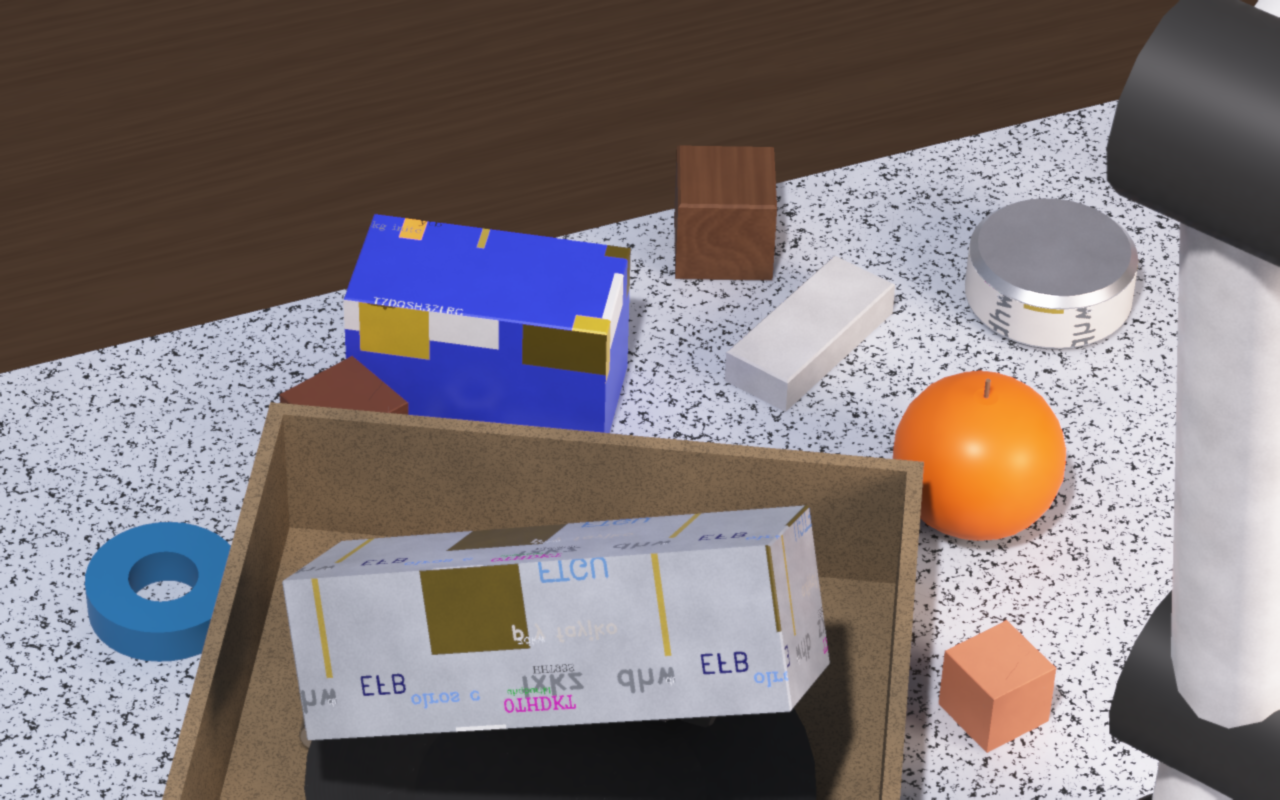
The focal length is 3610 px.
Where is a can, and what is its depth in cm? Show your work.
Pixel: (1051, 273)
Edge pixels: (967, 261), (1134, 285)
Size in pixels = √((1134 − 967)² + (285 − 261)²) = 169 px
True size ≈ 8.4 cm
Distance from the camera = focal length × true size ÷ size in pixels = 3610 × 8.4 ÷ 169 = 179.4 cm
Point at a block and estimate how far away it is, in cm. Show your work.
Pixel: (997, 686)
Edge pixels: (956, 645), (1037, 726)
Size in pixels = √((1037 − 956)² + (726 − 645)²) = 115 px
True size ≈ 5.3 cm
Distance from the camera = focal length × true size ÷ size in pixels = 3610 × 5.3 ÷ 115 = 166.4 cm
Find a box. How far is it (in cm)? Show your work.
Pixel: (559, 624)
Edge pixels: (293, 647), (821, 606)
Size in pixels = √((821 − 293)² + (647 − 606)²) = 530 px
True size ≈ 22.0 cm
Distance from the camera = focal length × true size ÷ size in pixels = 3610 × 22.0 ÷ 530 = 149.8 cm
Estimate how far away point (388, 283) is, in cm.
171.5
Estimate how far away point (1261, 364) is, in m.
1.229
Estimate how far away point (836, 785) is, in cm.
158.8
